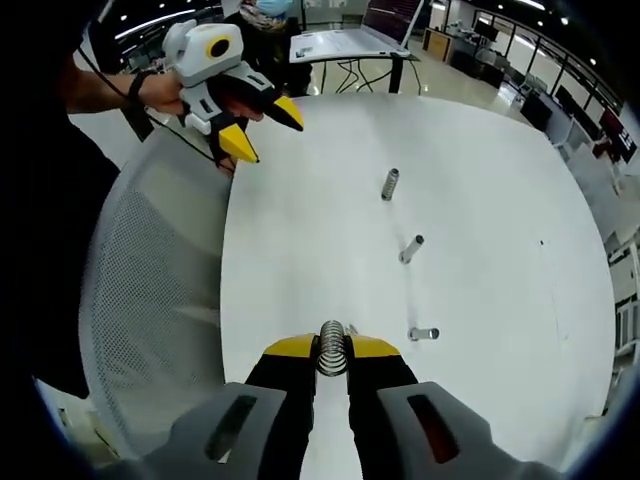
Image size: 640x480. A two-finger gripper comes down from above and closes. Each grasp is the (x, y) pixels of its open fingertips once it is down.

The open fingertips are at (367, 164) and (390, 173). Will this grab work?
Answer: No

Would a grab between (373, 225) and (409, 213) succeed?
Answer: No

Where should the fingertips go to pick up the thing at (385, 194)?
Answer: [[377, 182], [401, 190]]

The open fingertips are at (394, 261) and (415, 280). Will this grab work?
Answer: No

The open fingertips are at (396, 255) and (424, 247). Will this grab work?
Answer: Yes

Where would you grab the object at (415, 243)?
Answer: [[400, 242], [420, 260]]

